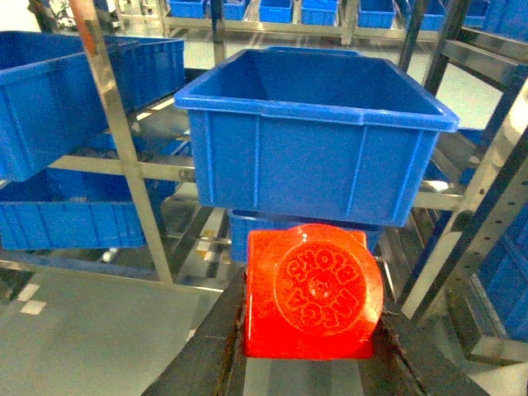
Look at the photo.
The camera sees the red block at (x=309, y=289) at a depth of 3.0 inches.
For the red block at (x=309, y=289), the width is 1.2 inches.
